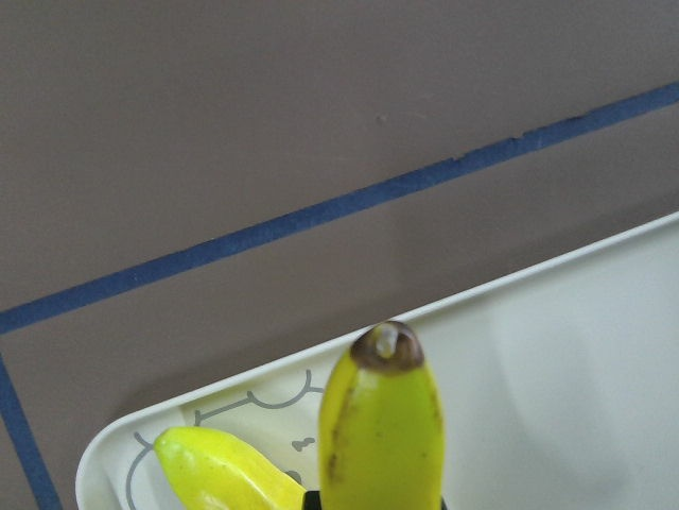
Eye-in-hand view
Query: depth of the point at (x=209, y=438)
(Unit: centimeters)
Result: I'd say 21.1 cm.
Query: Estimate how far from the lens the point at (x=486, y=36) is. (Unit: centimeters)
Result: 23.5 cm from the camera.
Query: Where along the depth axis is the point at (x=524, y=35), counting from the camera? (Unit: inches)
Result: The depth is 9.3 in.
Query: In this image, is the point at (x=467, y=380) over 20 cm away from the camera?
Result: yes
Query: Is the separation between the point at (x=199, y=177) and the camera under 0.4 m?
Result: yes
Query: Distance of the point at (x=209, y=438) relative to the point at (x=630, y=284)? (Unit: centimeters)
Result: Approximately 21.2 cm.
